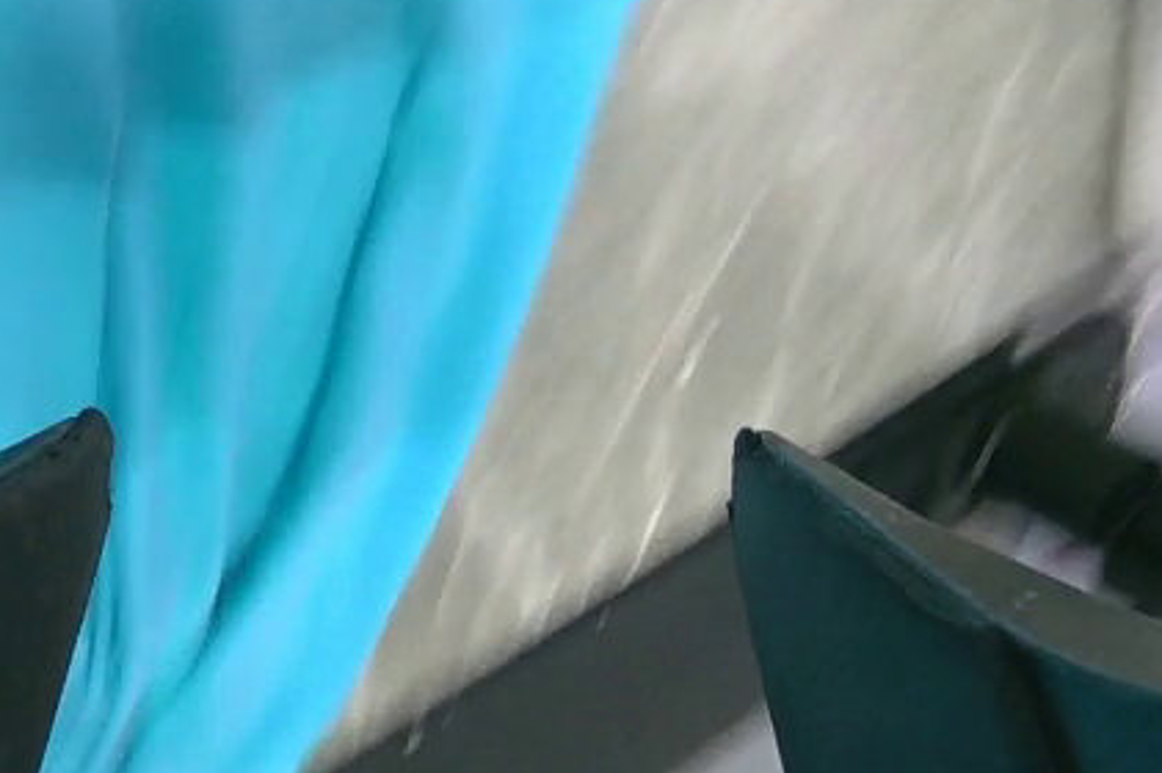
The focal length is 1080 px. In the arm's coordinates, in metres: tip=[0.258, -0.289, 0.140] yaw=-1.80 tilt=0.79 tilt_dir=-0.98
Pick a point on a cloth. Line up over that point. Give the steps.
Cloth: pixel (111, 28)
Going straight down, the gripper lands at: (134, 247)
Gap right in the picture: about -0.001 m
Gap up in the picture: about 0.049 m
Picture right, in the arm's axes = (cos(yaw), sin(yaw)) = (cos(-1.80), sin(-1.80)) = (-0.227, -0.974)
Picture up, in the arm's axes = (-sin(yaw), cos(yaw)) = (0.974, -0.227)
Move = gap right * picture right + gap up * picture up = -0.001 * (-0.227, -0.974) + 0.049 * (0.974, -0.227) = (0.048, -0.010) m
Target = tip + move = (0.258, -0.289) + (0.048, -0.010) = (0.306, -0.299) m
Length of the move = sqrt(0.048^2 + (-0.010)^2) = 0.049 m
Lined up before moving (within 0.02 m)? 0.049 >= 0.02, so no
